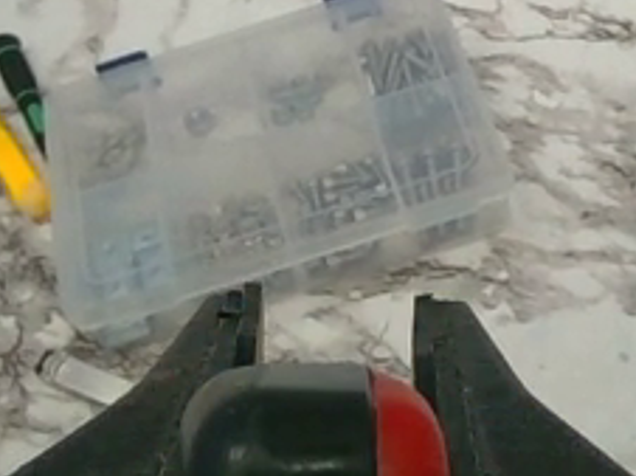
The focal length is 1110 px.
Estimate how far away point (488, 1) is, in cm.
58.4
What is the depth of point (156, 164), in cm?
51.3
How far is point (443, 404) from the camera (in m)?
0.10
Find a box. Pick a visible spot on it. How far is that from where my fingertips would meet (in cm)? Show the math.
Where the fingertips would meet: pixel (353, 330), depth ≈ 14.9 cm
Box: pixel (316, 147), depth ≈ 50.6 cm
Forward = object depth - fingertip depth = 50.6 - 14.9 = 35.7 cm
Right of the fingertips ≈ -3.1 cm
Down from the fingertips ≈ -3.7 cm
Total distance = √(forward² + right² + down²) = √(35.7² + (-3.1)² + (-3.7)²) = 36.0 cm
